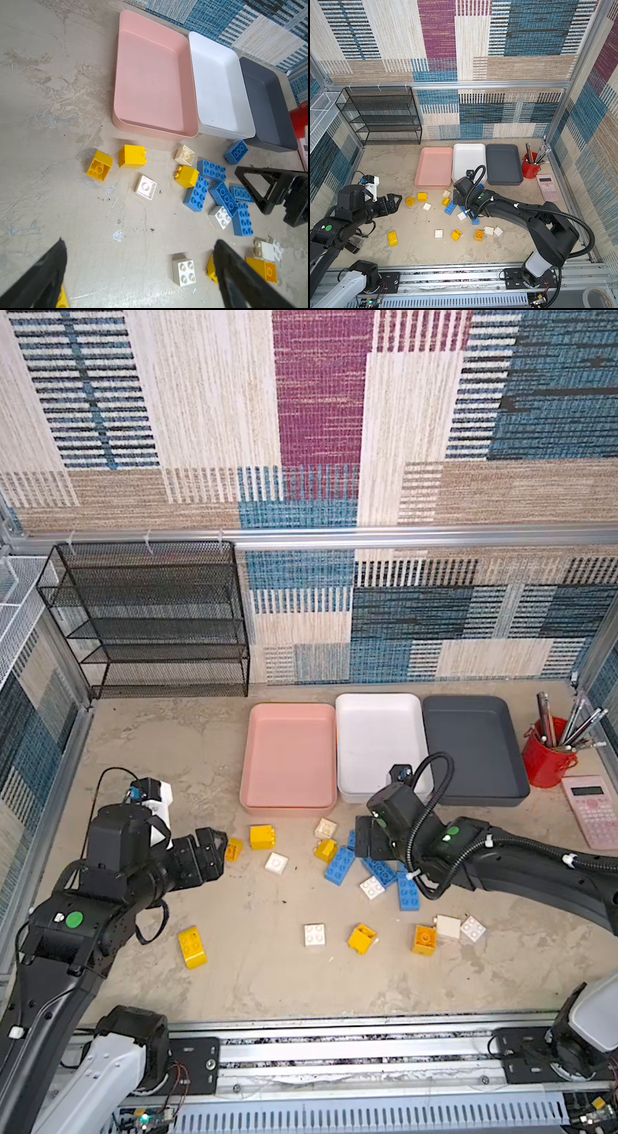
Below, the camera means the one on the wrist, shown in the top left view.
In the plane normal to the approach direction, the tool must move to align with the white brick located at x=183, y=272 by 74 mm to the right and 213 mm down.
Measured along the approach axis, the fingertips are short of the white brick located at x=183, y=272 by 108 mm.
